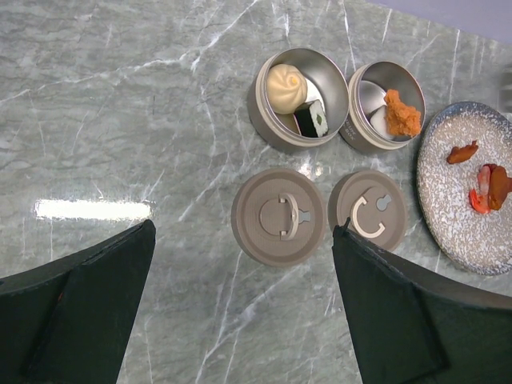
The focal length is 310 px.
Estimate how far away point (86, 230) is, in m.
0.31
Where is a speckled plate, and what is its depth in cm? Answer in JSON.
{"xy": [475, 239], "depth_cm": 47.9}
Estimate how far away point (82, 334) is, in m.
0.09
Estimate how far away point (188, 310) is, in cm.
33.4
